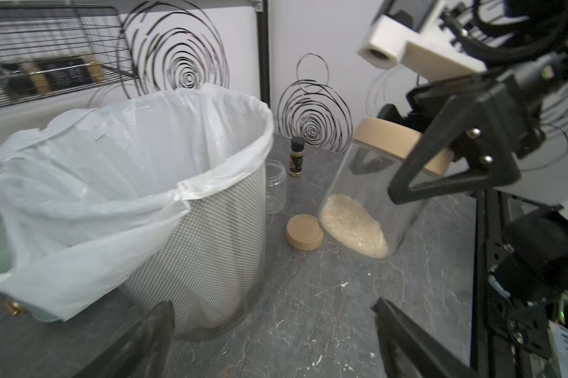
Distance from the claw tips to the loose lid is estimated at 382 millimetres.
